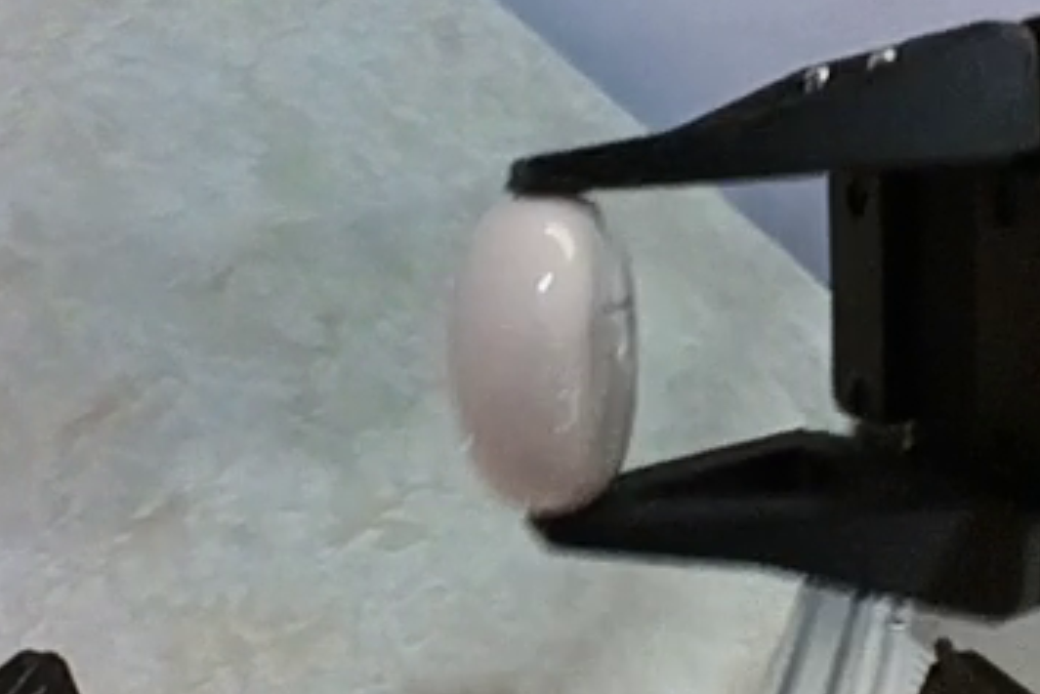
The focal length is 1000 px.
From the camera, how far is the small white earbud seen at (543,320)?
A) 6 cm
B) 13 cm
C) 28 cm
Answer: B
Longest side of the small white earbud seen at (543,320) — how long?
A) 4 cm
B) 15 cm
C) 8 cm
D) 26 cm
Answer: A
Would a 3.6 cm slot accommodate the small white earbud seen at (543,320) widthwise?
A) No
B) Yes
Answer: B
